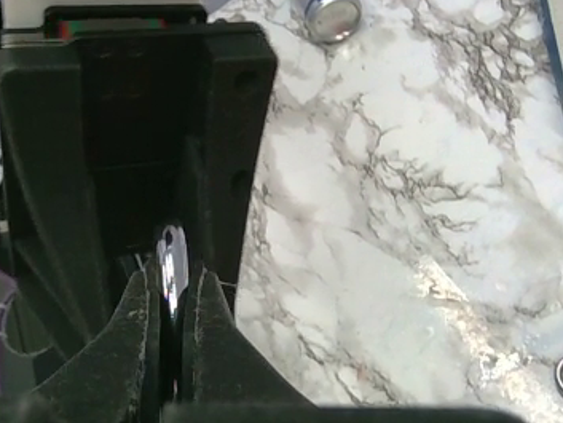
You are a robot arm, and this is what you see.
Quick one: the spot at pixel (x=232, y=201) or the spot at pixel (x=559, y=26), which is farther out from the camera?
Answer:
spot at pixel (x=559, y=26)
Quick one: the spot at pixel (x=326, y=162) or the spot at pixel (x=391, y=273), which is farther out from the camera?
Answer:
spot at pixel (x=326, y=162)
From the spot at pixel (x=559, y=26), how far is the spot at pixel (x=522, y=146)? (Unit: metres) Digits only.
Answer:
0.095
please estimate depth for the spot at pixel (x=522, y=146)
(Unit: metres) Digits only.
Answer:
0.489
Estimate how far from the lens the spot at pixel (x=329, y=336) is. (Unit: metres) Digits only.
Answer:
0.465
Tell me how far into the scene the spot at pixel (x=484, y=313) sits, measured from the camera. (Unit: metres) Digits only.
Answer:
0.433
